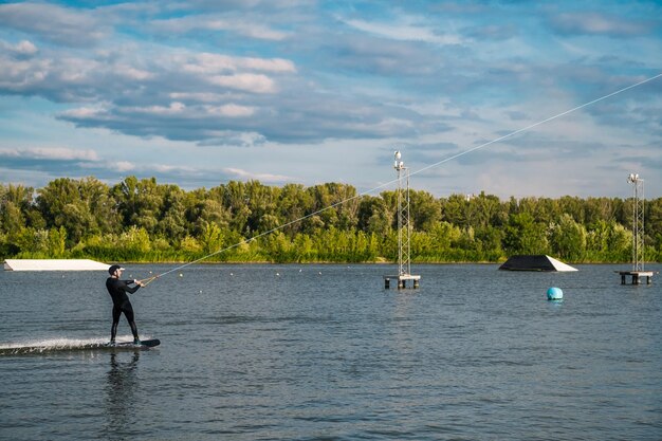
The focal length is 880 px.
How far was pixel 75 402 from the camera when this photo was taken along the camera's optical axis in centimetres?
2016

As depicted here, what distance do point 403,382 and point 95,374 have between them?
848 centimetres

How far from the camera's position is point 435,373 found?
2502 cm

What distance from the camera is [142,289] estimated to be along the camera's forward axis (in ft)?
260

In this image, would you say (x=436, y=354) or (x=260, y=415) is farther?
(x=436, y=354)

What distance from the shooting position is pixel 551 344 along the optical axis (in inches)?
1292

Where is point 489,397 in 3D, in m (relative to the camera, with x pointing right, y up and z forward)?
(3.82, -4.27, 21.19)

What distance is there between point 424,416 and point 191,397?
570 cm

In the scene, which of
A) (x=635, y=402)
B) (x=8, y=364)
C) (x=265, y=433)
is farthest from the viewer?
(x=8, y=364)

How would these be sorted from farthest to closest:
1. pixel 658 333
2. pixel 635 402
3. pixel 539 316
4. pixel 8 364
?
1. pixel 539 316
2. pixel 658 333
3. pixel 8 364
4. pixel 635 402

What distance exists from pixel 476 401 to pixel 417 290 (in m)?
55.2

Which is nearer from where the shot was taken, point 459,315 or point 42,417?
point 42,417

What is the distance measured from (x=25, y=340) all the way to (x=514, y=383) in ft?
63.4

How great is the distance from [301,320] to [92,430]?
2643cm

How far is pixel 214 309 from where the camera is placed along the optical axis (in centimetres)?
5191

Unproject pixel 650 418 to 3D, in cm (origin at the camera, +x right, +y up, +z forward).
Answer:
(684, -423, 1875)

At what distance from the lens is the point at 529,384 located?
2306 centimetres

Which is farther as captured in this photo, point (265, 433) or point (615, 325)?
point (615, 325)

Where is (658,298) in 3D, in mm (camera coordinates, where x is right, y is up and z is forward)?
(24519, -5862, 65688)

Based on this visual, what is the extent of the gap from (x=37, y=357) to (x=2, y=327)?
12664 mm

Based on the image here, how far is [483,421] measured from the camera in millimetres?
18406

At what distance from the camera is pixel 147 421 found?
18125 mm

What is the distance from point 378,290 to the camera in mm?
76312
